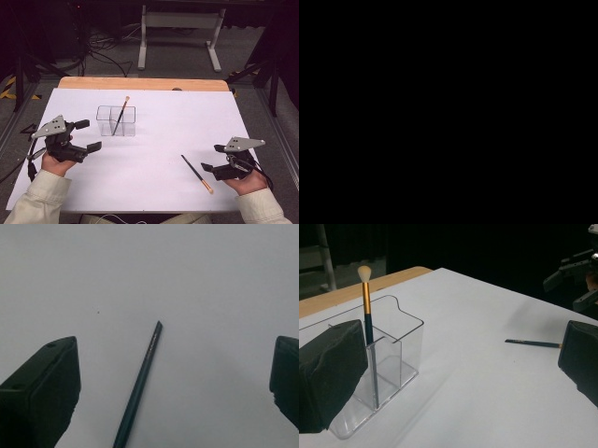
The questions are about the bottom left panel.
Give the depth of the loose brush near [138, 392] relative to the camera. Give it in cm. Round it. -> 19 cm
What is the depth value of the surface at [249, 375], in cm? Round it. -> 19 cm
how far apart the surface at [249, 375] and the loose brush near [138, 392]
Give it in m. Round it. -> 0.08 m
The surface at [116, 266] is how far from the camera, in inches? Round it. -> 10 in
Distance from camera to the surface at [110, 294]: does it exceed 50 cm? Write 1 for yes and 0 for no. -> 0
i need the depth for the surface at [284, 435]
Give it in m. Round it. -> 0.17 m
